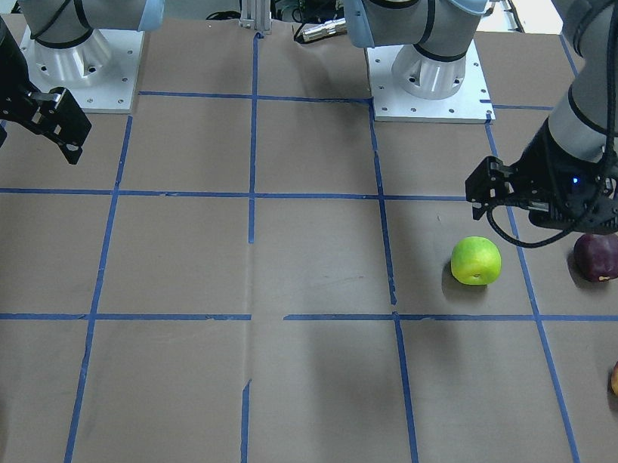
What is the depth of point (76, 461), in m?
0.73
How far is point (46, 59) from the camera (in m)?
1.03
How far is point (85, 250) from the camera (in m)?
0.90
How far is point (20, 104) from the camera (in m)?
0.51
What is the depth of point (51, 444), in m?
0.74
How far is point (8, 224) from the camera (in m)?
0.91
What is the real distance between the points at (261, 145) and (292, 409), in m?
0.51
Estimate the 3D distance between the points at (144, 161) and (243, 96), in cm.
24.9
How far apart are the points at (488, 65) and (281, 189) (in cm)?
57.1
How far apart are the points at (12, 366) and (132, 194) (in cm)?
34.4
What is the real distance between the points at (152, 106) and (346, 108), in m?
0.39
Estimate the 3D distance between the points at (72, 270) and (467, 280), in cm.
66.1
